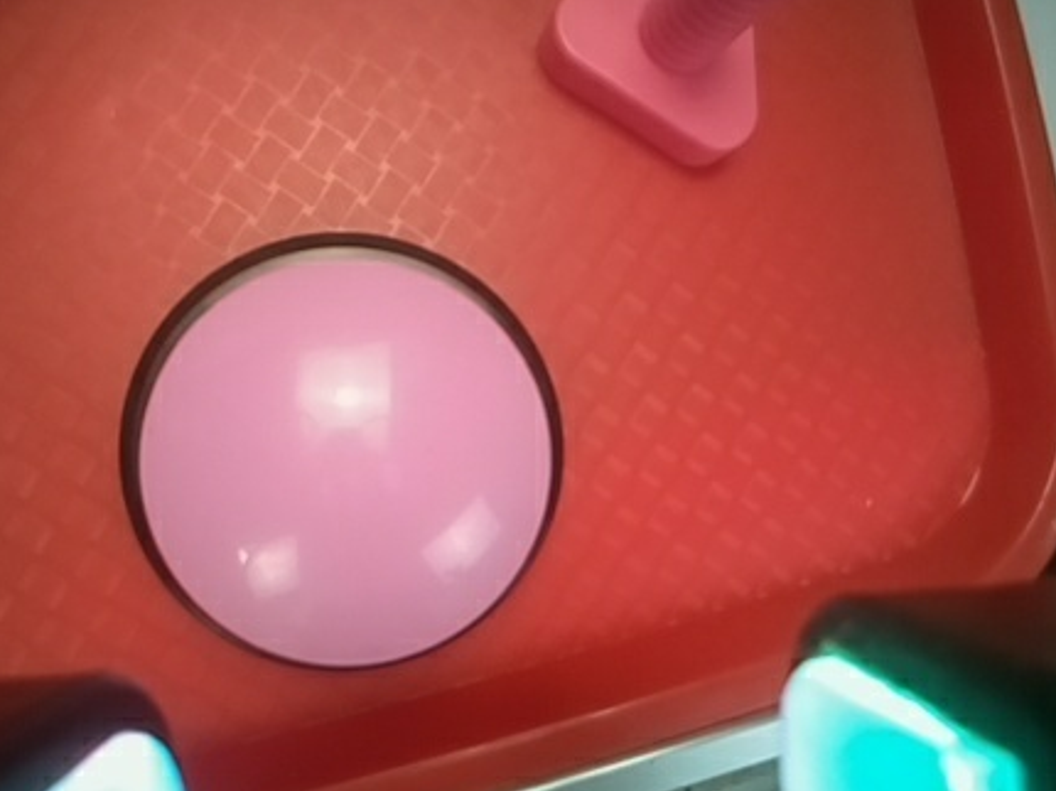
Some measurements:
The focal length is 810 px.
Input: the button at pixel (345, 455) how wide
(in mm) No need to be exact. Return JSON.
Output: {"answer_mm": 75}
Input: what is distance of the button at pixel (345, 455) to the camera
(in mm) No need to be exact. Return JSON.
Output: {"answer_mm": 134}
